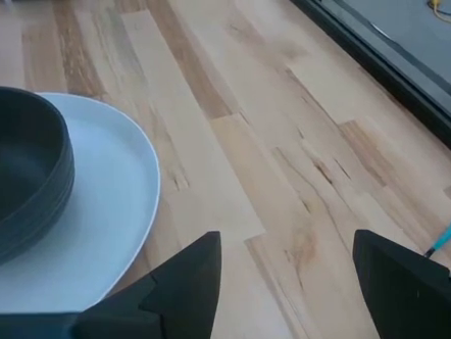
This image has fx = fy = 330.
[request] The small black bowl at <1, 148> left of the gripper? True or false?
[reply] true
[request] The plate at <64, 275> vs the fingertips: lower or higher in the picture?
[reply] In the picture, the plate at <64, 275> appears lower than the fingertips.
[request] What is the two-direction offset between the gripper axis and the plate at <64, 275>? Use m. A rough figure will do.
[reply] It's 0.15 meters left and 0.09 meters down in the gripper's frame.
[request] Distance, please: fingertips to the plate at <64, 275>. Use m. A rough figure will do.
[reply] The plate at <64, 275> is 0.21 meters away.
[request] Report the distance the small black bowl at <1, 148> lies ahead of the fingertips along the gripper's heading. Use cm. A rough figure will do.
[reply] Roughly 17 centimeters.
